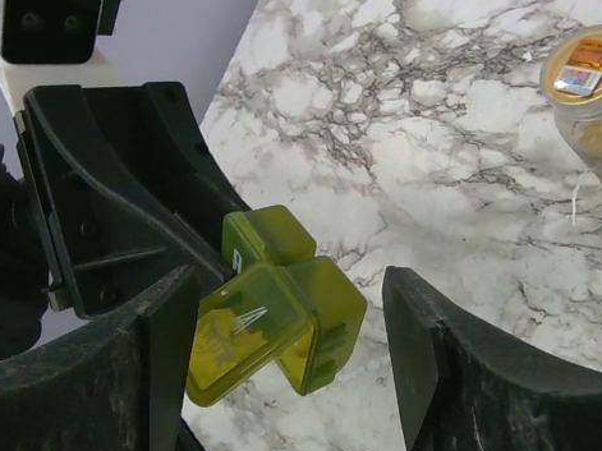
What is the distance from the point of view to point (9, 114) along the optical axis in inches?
24.09

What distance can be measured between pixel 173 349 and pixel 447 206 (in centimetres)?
27.4

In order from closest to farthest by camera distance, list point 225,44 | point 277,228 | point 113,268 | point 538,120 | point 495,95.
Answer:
point 277,228 < point 113,268 < point 538,120 < point 495,95 < point 225,44

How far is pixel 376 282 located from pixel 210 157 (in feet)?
0.621

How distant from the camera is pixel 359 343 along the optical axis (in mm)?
372

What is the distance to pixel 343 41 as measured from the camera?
20.44 inches

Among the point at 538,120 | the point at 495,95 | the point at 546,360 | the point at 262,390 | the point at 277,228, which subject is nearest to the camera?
the point at 546,360

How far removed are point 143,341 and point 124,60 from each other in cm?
65.2

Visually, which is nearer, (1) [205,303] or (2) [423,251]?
(1) [205,303]

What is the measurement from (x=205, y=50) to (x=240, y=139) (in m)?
0.203

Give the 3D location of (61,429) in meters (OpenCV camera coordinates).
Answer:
(-0.031, 0.027, 0.067)

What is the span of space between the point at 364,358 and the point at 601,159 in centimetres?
20.6

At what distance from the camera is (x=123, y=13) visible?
25.74 inches

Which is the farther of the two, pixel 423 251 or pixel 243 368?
pixel 423 251

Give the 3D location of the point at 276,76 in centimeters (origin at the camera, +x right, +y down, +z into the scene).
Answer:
(-2.9, -17.8, 59.7)

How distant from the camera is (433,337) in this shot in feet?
0.302

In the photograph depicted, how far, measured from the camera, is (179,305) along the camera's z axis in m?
0.127

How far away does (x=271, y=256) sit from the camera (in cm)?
16.5

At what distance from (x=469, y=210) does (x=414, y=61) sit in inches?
6.28

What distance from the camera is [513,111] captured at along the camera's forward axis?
340mm

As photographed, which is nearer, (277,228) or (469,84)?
(277,228)

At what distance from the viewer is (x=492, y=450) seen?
6.4 centimetres

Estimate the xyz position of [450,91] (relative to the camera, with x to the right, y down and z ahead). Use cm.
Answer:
(11.7, -10.5, 38.9)
